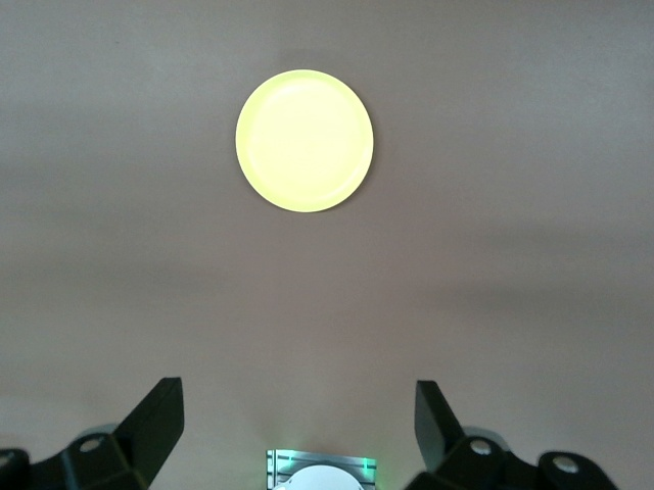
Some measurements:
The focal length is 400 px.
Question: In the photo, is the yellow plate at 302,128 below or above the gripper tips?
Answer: Above.

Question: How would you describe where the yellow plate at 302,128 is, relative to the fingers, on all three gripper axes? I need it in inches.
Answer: Left: 0.8 inches, up: 6.9 inches and forward: 15.6 inches.

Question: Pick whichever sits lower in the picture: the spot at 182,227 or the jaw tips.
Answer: The jaw tips.

